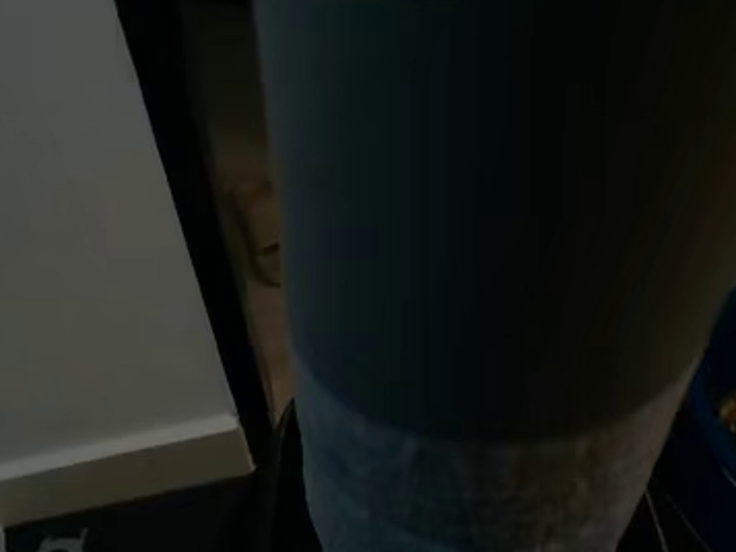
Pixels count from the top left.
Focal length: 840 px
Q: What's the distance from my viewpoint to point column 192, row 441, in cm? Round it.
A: 87cm
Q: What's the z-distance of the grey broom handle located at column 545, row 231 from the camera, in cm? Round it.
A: 5cm
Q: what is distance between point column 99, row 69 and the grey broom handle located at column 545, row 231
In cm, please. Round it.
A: 60cm
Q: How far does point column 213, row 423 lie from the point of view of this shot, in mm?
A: 864mm
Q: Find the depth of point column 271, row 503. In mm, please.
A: 70mm
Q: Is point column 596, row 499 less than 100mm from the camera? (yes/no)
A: yes
